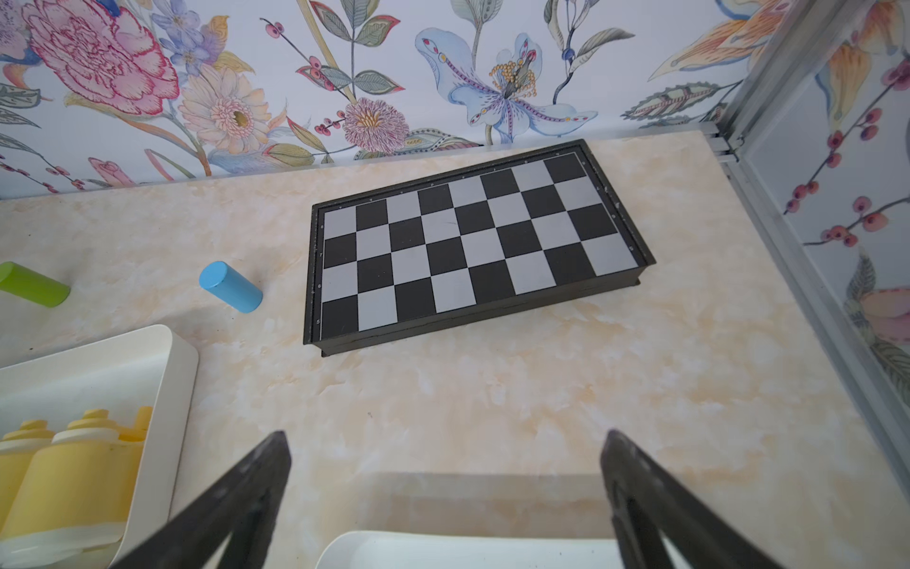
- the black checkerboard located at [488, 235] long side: 30.8 centimeters
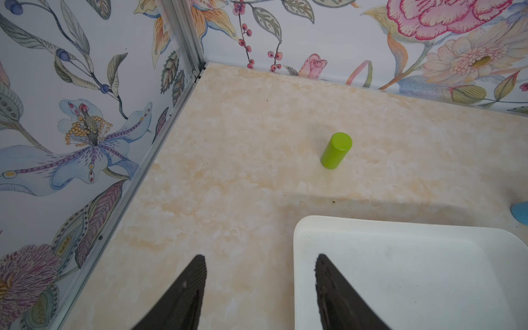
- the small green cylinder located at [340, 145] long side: 6.0 centimeters
